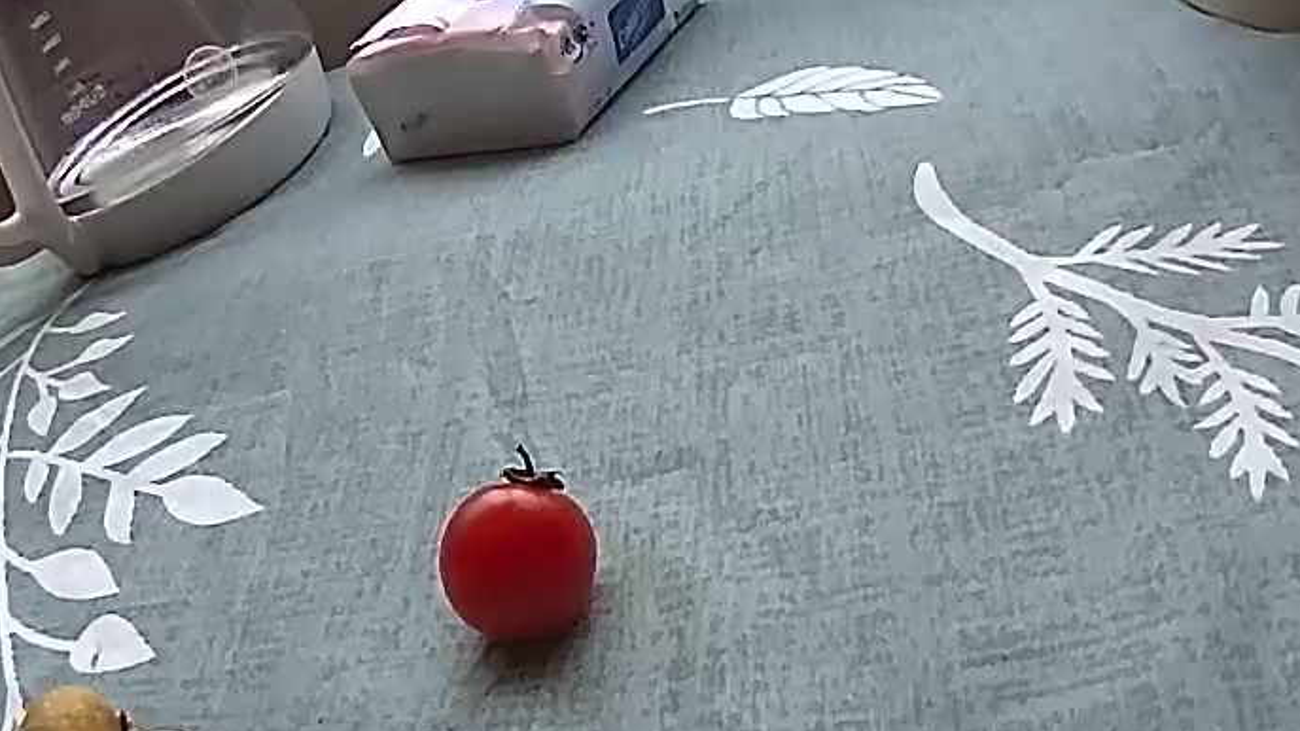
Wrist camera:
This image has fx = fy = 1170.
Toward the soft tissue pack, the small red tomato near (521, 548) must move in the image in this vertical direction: up.
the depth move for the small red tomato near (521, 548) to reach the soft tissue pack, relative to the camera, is farther
